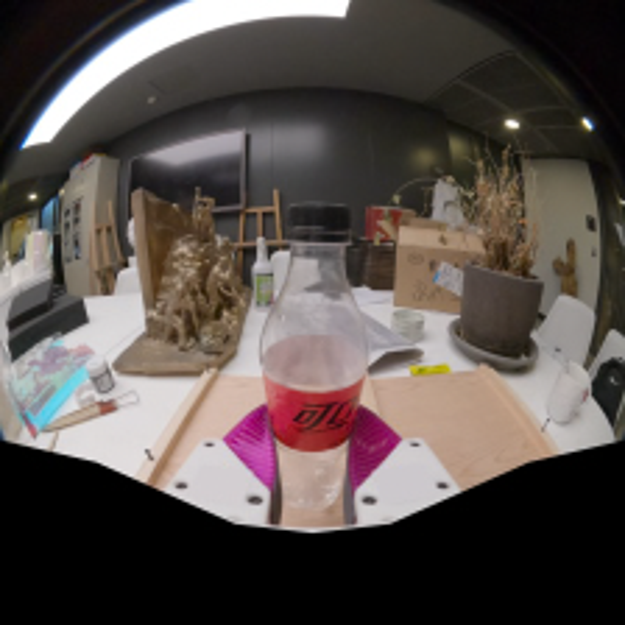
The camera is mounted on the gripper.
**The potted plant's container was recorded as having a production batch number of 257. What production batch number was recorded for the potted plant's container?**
The recorded production batch number is 257.

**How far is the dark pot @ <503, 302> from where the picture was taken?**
The depth is 37.1cm.

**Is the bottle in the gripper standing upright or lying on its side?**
The bottle is standing upright.

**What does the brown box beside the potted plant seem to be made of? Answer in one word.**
Cardboard

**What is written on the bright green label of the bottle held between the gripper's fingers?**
The label on the bottle in the gripper is red, not green.

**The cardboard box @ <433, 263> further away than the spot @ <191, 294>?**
Yep.

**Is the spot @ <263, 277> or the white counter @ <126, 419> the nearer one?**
The white counter is closer to the camera.

